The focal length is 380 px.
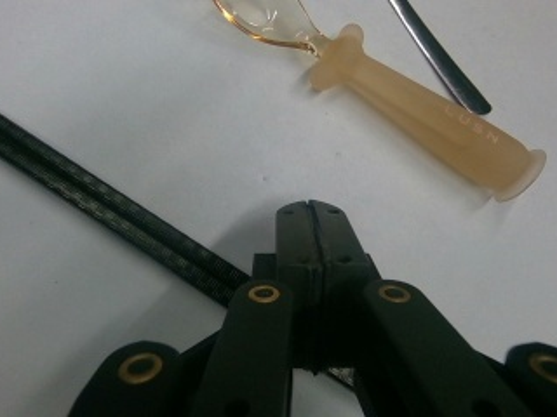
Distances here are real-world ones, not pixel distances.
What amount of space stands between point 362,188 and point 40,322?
0.325 ft

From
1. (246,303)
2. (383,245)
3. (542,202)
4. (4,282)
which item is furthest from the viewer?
(542,202)

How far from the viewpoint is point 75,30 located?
11.6cm

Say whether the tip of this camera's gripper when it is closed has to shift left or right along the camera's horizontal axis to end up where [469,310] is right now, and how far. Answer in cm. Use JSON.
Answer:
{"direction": "right", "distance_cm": 5.2}

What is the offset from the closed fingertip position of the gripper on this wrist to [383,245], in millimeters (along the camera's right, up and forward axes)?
(25, -5, 8)

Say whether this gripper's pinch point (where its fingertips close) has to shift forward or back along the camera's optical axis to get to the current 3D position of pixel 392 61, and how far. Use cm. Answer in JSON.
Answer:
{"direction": "forward", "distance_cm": 3.1}

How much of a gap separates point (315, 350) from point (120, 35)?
0.111 m

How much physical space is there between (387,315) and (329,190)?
0.211ft

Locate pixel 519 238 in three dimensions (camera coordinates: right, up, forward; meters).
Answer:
(0.085, -0.011, 0.133)

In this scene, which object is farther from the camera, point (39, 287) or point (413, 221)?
point (413, 221)

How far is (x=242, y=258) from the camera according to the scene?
0.108 meters

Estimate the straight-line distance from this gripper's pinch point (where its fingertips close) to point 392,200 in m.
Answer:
0.033

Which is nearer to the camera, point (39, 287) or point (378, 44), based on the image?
point (39, 287)

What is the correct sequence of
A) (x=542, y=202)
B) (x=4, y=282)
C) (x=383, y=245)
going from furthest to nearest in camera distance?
(x=542, y=202) > (x=383, y=245) > (x=4, y=282)

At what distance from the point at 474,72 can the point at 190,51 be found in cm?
11.1

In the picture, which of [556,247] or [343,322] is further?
[556,247]

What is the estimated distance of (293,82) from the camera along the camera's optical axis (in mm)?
130

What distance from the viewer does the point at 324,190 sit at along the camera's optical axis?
0.121 metres

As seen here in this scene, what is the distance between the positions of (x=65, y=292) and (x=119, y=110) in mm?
55

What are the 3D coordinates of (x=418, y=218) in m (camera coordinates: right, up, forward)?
(0.047, -0.003, 0.126)

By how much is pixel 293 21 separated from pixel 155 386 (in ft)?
0.412

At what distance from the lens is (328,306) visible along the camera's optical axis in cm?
7.4

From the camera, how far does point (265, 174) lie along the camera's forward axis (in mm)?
118

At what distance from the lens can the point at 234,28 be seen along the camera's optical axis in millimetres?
130

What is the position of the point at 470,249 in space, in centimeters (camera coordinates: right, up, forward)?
(6.5, -1.4, 12.8)

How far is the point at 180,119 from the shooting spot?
4.57 inches

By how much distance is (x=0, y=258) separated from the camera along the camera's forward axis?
3.69 inches
